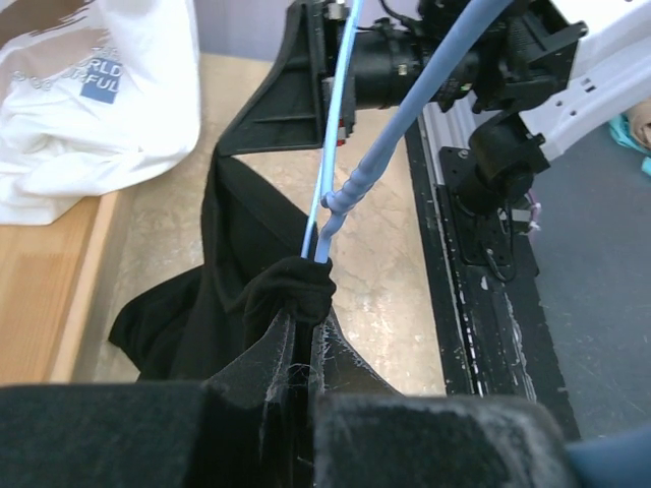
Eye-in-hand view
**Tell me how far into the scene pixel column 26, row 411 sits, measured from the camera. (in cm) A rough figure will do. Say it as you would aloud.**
Three centimetres.

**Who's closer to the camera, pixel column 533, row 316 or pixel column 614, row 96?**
Pixel column 614, row 96.

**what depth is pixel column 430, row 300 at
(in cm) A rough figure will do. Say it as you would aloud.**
Forty-nine centimetres.

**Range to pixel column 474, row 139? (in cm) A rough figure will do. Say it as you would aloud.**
Forty-eight centimetres.

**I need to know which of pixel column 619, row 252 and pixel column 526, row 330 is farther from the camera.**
Pixel column 619, row 252.

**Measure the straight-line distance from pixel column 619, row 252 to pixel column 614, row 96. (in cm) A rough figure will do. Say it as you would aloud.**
Thirty centimetres.

